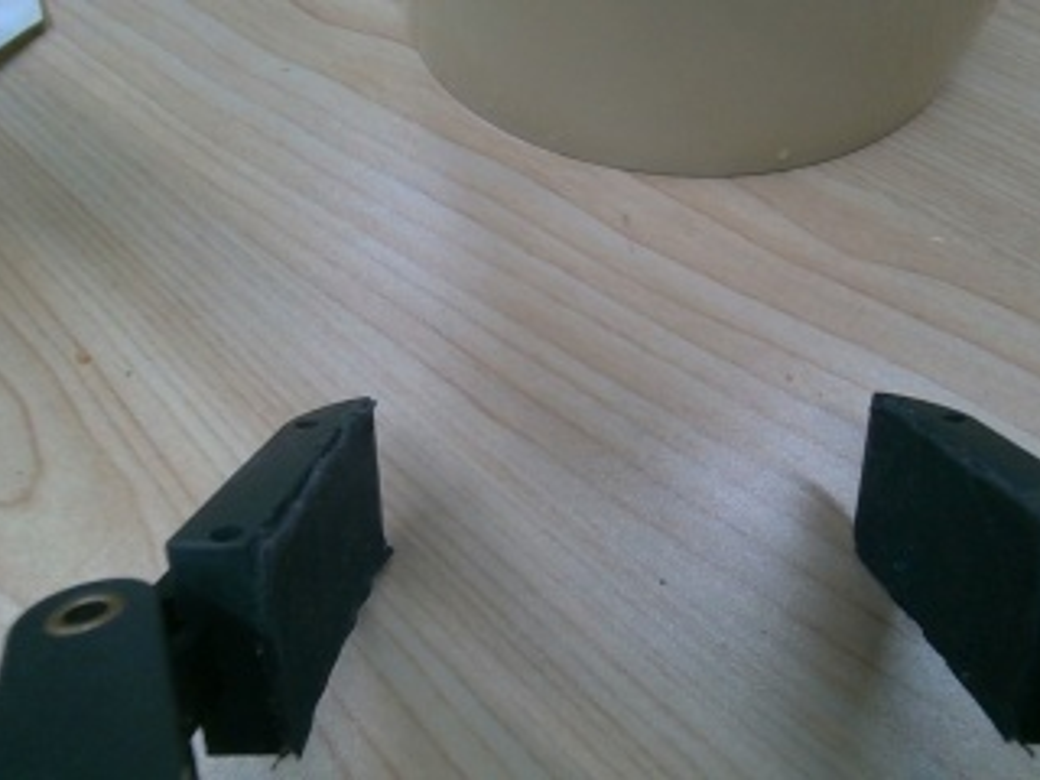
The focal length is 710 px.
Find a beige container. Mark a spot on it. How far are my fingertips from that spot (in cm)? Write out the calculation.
Where the fingertips would meet: pixel (616, 430), depth ~ 11.2 cm
Beige container: pixel (697, 89), depth ~ 12.6 cm
Ahead = object depth - fingertip depth = 12.6 - 11.2 = 1.4 cm
Right of the fingertips ~ 1.6 cm
Down from the fingertips ~ -6.0 cm
Total distance = sqrt(ahead**2 + right**2 + down**2) = sqrt(1.4**2 + 1.6**2 + (-6.0)**2) = 6.4 cm
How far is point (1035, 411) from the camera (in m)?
0.116
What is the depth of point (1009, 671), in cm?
6.3
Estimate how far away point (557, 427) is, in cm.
11.4
